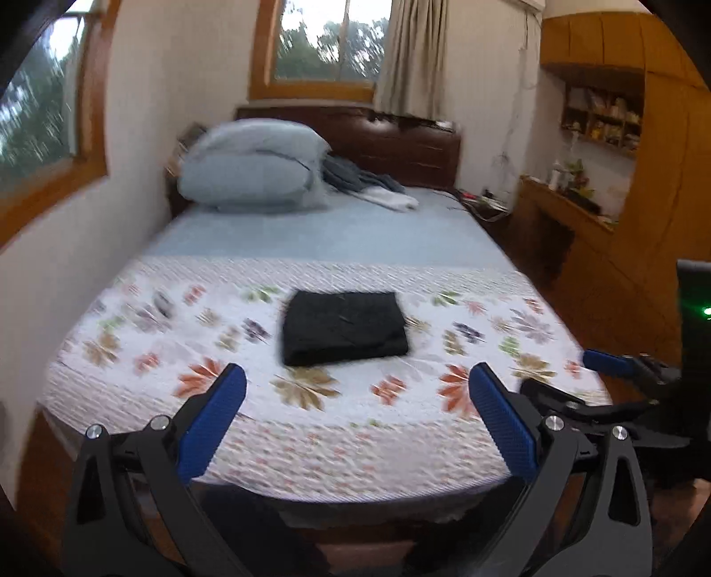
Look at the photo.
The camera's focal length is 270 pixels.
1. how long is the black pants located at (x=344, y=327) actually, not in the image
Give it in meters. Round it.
0.31 metres
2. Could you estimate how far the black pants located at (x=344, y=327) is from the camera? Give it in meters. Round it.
0.67 metres
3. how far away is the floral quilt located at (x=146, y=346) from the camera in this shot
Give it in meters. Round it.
0.56 metres
